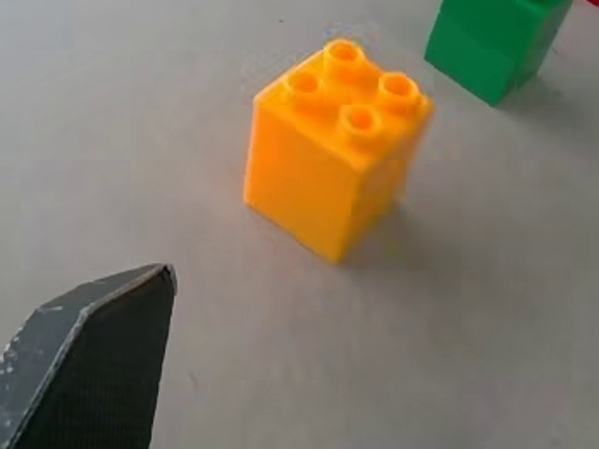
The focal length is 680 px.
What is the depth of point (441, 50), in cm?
21.6
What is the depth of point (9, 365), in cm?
6.7
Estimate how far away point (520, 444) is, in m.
0.149
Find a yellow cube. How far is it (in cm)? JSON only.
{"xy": [333, 147], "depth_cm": 14.8}
